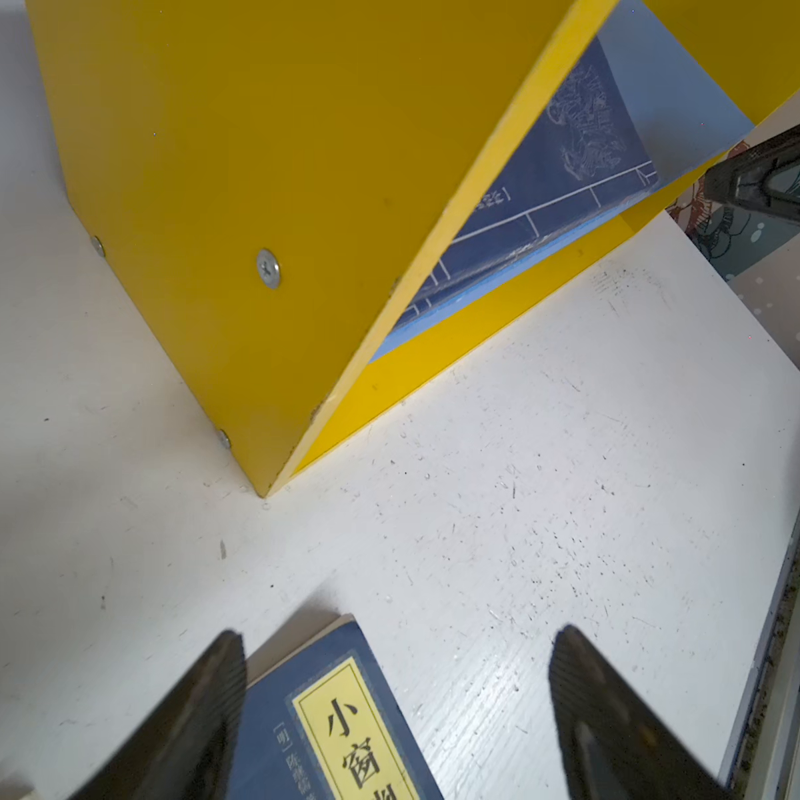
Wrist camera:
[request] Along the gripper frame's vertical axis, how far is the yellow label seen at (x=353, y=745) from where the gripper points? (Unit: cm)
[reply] down 13.1
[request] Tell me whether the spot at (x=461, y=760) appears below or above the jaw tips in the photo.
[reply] below
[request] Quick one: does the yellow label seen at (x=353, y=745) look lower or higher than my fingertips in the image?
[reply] lower
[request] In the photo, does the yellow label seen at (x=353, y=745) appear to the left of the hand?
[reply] yes
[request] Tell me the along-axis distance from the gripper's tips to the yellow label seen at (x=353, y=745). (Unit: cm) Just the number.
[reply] 5.0
